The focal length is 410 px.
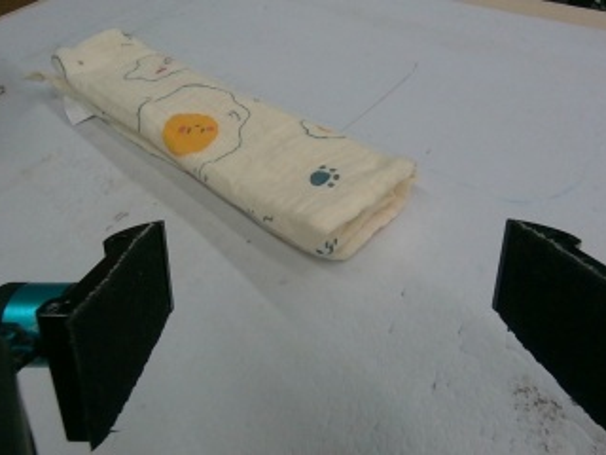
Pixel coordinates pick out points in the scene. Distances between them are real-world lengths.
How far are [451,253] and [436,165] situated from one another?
63mm

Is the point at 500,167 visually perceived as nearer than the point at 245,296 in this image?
No

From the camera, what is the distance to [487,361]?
16.5 cm

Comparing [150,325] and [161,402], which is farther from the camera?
[161,402]

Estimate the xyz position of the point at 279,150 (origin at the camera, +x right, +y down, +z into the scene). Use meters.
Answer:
(-0.013, -0.041, 0.221)

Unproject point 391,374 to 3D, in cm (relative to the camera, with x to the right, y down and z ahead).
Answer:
(3.5, 5.9, 16.5)

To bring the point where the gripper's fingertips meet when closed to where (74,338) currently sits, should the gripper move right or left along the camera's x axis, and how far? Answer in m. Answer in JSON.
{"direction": "left", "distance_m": 0.040}

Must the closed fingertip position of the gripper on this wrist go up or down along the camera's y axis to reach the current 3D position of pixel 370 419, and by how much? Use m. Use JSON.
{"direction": "down", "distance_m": 0.066}

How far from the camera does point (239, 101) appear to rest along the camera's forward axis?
25.3 centimetres

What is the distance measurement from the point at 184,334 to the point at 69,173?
15.9 centimetres

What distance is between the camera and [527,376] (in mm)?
160

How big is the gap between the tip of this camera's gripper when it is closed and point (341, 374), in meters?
0.077

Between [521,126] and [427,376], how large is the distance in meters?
0.174

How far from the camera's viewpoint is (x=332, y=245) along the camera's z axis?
18.6 cm

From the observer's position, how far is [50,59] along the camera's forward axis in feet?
1.273

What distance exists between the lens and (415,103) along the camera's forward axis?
0.281 metres

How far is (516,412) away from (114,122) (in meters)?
0.290

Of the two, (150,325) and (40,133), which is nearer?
(150,325)

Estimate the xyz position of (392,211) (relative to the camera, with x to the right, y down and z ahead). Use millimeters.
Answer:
(46, -8, 215)

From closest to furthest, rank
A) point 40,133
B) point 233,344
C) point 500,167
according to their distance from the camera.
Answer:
point 233,344 < point 500,167 < point 40,133

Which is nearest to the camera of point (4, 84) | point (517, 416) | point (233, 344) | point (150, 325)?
point (150, 325)

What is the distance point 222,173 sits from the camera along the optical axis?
0.701 ft

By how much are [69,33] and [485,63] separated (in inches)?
16.16

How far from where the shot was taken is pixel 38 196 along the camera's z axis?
258 mm

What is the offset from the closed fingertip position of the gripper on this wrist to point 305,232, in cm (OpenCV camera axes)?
(-0.4, -0.4, 6.8)

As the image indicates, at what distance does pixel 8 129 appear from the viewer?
31.4 cm

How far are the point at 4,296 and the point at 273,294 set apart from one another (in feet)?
0.427
